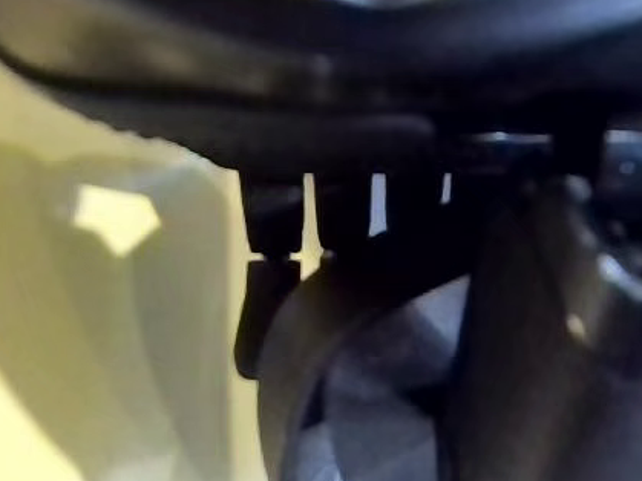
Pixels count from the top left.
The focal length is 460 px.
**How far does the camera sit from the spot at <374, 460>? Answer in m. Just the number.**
0.081

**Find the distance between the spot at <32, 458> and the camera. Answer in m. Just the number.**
0.131

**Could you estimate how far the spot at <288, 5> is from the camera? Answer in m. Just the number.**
0.050

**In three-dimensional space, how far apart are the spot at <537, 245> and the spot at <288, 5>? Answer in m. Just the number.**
0.039

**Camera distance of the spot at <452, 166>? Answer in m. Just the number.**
0.062

